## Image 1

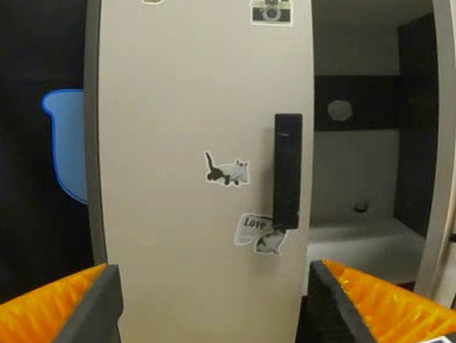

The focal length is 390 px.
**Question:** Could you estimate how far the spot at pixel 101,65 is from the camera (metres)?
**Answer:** approx. 0.405 meters

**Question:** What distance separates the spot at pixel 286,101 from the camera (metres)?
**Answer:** approx. 0.421 meters

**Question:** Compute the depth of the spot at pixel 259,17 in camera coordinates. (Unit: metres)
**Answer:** approx. 0.397 meters

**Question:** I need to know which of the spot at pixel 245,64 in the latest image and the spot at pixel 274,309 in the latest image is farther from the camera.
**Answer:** the spot at pixel 274,309 in the latest image

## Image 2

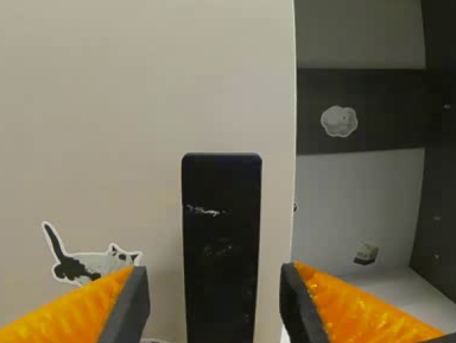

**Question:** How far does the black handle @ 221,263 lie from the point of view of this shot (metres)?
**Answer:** approx. 0.153 meters

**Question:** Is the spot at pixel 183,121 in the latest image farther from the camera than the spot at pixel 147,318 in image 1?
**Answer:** no

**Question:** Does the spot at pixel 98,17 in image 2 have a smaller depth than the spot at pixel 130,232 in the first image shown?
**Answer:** yes

